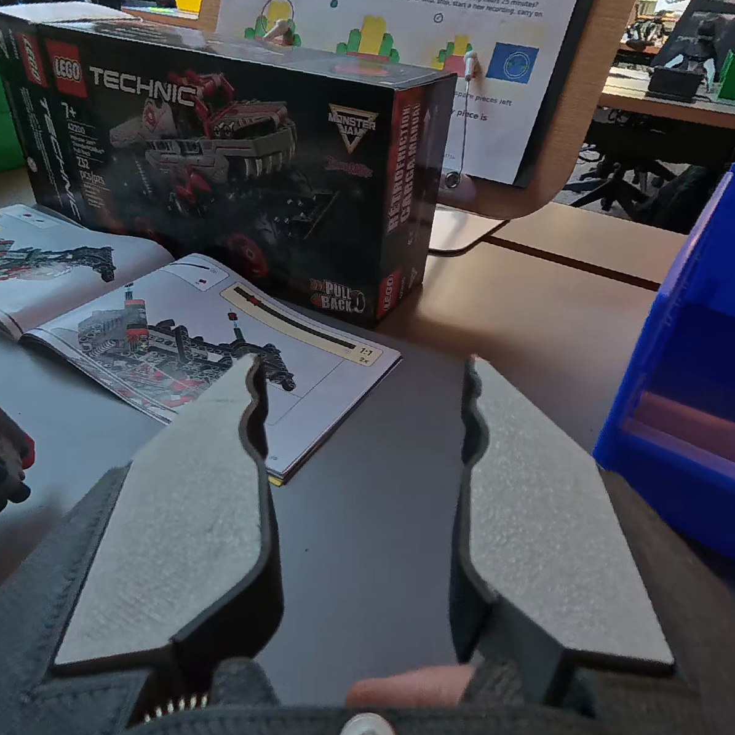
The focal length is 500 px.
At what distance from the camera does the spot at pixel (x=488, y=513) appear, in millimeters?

The depth is 81 millimeters.

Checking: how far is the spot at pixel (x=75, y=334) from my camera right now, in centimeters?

28.3 centimeters, roughly.

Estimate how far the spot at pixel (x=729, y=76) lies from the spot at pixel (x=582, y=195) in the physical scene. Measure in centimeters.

About 122.0 centimeters apart.

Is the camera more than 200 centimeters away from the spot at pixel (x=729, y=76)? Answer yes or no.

No.

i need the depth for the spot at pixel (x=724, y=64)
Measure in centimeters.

It's 157.8 centimeters away.

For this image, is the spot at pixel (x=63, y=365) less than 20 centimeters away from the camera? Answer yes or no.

No.

